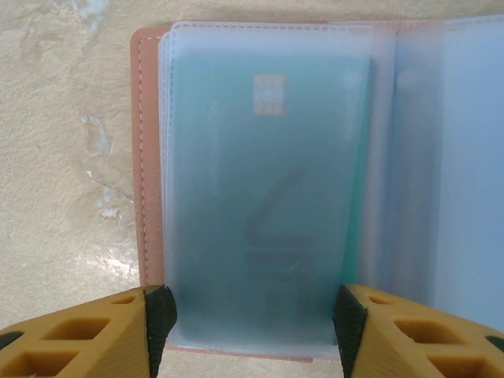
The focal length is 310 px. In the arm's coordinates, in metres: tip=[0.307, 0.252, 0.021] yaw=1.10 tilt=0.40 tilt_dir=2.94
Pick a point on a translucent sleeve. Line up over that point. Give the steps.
Translucent sleeve: pixel (179, 261)
Spot straight below the gripper: (252, 298)
Error right in the picture: about -0.022 m
Error up in the picture: about 0.011 m
Picture right, in the arm's axes = (cos(yaw), sin(yaw)) = (cos(1.10), sin(1.10)) = (0.454, 0.891)
Picture up, in the arm's axes = (-sin(yaw), cos(yaw)) = (-0.891, 0.454)
Move = error right * picture right + error up * picture up = -0.022 * (0.454, 0.891) + 0.011 * (-0.891, 0.454) = (-0.020, -0.015) m
Goal = tip + move = (0.307, 0.252) + (-0.020, -0.015) = (0.287, 0.237) m
Length of the move = sqrt((-0.020)^2 + (-0.015)^2) = 0.025 m
Already lined up (within 0.02 m)? 0.025 >= 0.02, so no
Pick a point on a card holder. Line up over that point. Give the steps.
Card holder: pixel (147, 157)
Spot straight below the gripper: (252, 298)
Error right in the picture: about -0.035 m
Error up in the picture: about 0.043 m
Picture right, in the arm's axes = (cos(yaw), sin(yaw)) = (cos(1.10), sin(1.10)) = (0.454, 0.891)
Picture up, in the arm's axes = (-sin(yaw), cos(yaw)) = (-0.891, 0.454)
Move = error right * picture right + error up * picture up = -0.035 * (0.454, 0.891) + 0.043 * (-0.891, 0.454) = (-0.054, -0.012) m
Goal = tip + move = (0.307, 0.252) + (-0.054, -0.012) = (0.253, 0.240) m
Length of the move = sqrt((-0.054)^2 + (-0.012)^2) = 0.055 m
Already lined up (within 0.02 m)? 0.055 >= 0.02, so no
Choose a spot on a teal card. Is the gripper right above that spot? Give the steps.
Teal card: pixel (268, 190)
Spot straight below the gripper: (252, 298)
Error right in the picture: about 0.004 m
Error up in the picture: about 0.034 m
Picture right, in the arm's axes = (cos(yaw), sin(yaw)) = (cos(1.10), sin(1.10)) = (0.454, 0.891)
Picture up, in the arm's axes = (-sin(yaw), cos(yaw)) = (-0.891, 0.454)
Move = error right * picture right + error up * picture up = 0.004 * (0.454, 0.891) + 0.034 * (-0.891, 0.454) = (-0.028, 0.019) m
Goal = tip + move = (0.307, 0.252) + (-0.028, 0.019) = (0.279, 0.271) m
Length of the move = sqrt((-0.028)^2 + 0.019^2) = 0.034 m
Lined up (within 0.02 m)? 0.034 >= 0.02, so no
